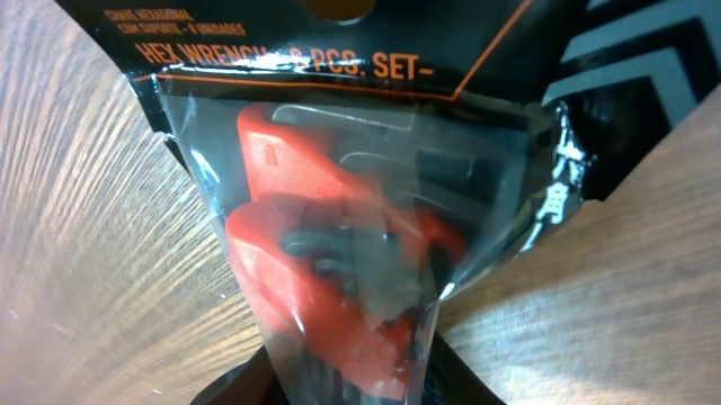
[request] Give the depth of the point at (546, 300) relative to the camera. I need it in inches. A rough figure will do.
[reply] 3 inches.
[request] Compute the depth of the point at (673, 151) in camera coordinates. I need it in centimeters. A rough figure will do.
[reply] 6 centimeters.
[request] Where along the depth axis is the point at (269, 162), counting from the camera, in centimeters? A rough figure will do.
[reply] 6 centimeters.
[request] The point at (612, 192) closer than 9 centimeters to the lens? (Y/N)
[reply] Y.
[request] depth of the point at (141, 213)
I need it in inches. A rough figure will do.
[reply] 4 inches.
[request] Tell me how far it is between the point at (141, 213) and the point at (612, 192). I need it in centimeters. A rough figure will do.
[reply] 12 centimeters.
